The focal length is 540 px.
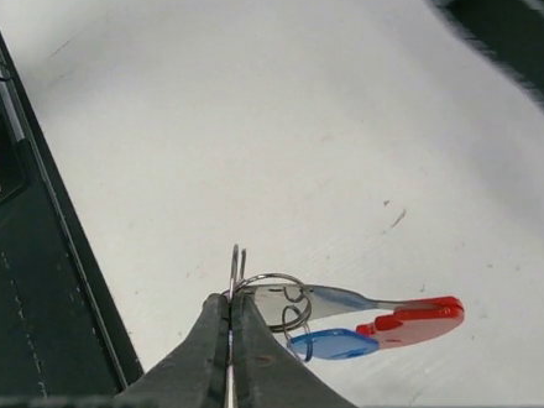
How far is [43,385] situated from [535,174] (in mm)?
423

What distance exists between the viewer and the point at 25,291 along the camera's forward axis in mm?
485

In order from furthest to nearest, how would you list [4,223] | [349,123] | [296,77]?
[4,223], [296,77], [349,123]

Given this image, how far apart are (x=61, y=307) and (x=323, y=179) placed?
0.260 metres

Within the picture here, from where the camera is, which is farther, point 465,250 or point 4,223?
point 4,223

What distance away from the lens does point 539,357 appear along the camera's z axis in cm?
33.8

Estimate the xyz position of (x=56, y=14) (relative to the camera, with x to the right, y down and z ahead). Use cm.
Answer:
(-26.1, -22.8, 64.1)

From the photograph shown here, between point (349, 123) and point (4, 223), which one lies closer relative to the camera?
point (349, 123)

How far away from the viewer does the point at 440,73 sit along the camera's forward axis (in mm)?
443

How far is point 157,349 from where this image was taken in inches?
16.48

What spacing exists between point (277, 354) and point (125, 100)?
49.0 centimetres

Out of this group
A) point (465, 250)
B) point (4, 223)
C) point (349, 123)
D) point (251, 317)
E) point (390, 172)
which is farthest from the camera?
point (4, 223)

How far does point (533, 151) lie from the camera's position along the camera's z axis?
394 millimetres

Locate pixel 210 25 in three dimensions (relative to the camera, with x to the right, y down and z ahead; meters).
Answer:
(-0.063, -0.179, 0.548)

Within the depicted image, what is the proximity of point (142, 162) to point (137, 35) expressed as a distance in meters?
0.162

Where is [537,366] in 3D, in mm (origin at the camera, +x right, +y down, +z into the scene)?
(165, 102, 337)

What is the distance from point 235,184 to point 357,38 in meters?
0.167

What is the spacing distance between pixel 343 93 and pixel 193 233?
174 mm

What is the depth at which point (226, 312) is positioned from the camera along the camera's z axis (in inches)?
4.96

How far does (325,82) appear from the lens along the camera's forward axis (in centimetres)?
47.5

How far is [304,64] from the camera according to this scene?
490 millimetres

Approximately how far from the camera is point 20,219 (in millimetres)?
524
